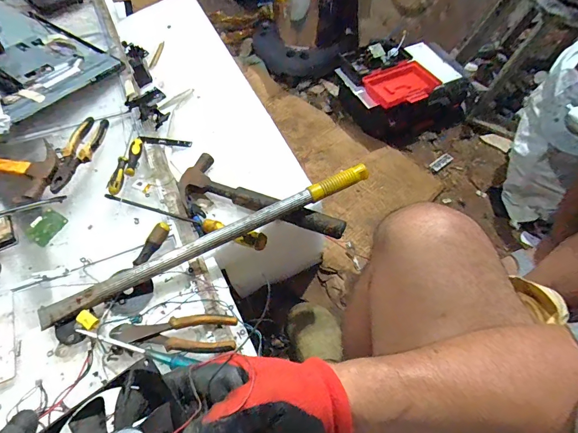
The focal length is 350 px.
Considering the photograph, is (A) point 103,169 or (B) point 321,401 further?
(A) point 103,169

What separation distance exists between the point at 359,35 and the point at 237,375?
1226 millimetres

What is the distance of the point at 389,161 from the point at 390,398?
899mm

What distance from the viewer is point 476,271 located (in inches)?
14.41

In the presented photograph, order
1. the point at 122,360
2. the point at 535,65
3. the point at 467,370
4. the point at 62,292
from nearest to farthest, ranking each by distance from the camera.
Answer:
1. the point at 467,370
2. the point at 122,360
3. the point at 62,292
4. the point at 535,65

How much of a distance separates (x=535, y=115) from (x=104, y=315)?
3.440 ft

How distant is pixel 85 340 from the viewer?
0.47 meters

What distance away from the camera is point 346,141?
1.14 metres

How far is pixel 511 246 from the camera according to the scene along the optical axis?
3.277 ft

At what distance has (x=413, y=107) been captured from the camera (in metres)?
1.06

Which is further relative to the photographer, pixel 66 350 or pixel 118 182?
pixel 118 182

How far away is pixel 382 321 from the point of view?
1.334 feet

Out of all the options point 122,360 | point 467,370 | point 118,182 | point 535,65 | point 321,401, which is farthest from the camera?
point 535,65

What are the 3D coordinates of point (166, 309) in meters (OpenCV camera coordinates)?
(-0.183, 0.138, 0.502)

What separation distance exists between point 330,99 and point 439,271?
1035 mm

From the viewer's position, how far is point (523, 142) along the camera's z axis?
95.4cm

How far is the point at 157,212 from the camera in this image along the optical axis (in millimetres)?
595

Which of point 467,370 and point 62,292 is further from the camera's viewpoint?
point 62,292

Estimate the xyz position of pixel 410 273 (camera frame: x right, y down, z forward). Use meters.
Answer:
(0.127, 0.060, 0.379)

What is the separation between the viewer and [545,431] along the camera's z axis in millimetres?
279

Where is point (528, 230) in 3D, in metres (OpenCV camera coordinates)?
(0.669, 0.039, 1.040)

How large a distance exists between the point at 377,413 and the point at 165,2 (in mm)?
1111

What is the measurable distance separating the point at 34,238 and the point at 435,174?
106.7cm
